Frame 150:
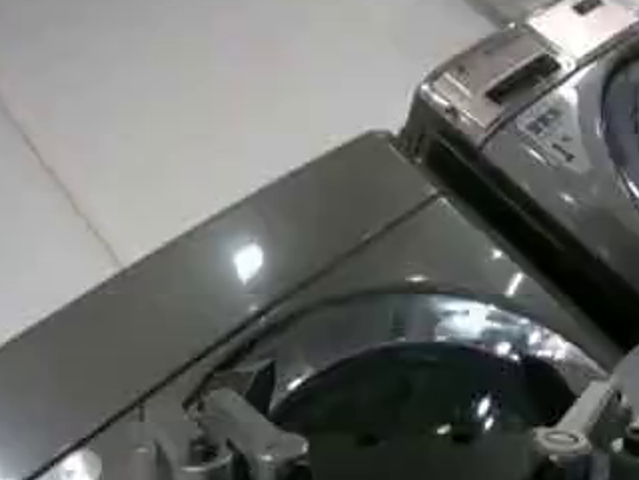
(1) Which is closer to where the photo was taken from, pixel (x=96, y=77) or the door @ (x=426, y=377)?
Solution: the door @ (x=426, y=377)
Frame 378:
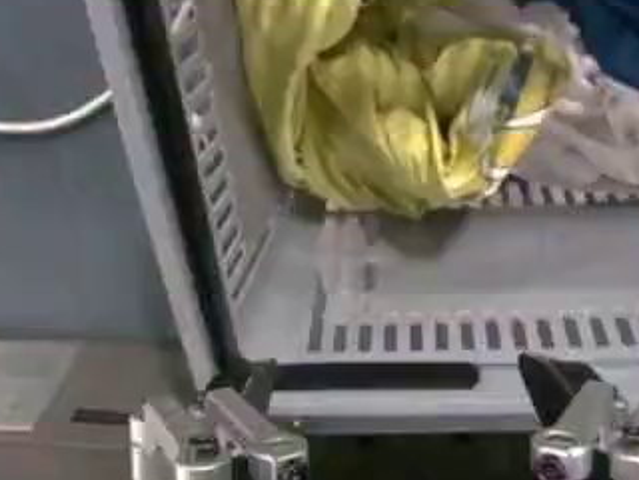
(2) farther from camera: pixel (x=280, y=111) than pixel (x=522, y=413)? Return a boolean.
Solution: true
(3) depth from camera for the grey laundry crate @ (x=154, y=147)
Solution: 373 mm
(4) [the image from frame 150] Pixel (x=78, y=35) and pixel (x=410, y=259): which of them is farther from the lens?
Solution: pixel (x=78, y=35)
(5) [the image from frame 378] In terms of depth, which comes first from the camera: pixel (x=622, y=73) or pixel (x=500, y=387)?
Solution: pixel (x=500, y=387)
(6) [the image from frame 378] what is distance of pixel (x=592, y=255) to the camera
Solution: 533 mm
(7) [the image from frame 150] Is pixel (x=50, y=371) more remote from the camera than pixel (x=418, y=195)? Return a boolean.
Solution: false
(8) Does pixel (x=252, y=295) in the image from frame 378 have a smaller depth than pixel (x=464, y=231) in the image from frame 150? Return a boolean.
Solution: true
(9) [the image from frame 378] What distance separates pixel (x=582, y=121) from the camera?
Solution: 537 mm
